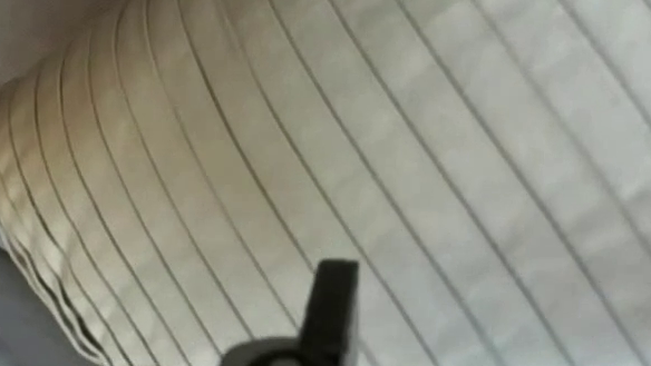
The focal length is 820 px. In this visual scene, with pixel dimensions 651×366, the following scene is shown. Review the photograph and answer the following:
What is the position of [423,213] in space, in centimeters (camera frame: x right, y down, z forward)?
(2.2, 0.7, 18.3)

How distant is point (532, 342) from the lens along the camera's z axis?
6.93 inches

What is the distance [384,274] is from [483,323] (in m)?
0.025

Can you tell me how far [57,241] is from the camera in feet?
0.764

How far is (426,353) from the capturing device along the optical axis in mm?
184

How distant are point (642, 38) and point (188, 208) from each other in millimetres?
115

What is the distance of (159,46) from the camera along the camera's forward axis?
21.9 centimetres

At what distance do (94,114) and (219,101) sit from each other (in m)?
0.043

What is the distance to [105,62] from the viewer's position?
232 millimetres

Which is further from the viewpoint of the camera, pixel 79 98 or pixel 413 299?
pixel 79 98

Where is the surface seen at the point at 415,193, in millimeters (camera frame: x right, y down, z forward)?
(20, 2, 183)

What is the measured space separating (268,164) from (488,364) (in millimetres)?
70

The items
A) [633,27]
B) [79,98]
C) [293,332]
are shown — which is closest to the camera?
[633,27]

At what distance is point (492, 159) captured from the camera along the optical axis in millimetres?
176

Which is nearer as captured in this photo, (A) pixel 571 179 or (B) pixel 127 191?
(A) pixel 571 179

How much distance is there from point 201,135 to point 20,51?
8.14 inches

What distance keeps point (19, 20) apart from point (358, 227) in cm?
24.6

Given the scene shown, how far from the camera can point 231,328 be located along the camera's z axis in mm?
207

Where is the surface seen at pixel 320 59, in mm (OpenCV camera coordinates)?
(-1, -28, 191)

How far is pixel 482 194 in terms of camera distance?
0.583 feet

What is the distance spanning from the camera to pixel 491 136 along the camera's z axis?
0.176 m

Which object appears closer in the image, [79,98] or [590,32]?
[590,32]

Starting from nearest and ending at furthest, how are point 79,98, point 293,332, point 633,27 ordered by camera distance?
point 633,27 → point 293,332 → point 79,98
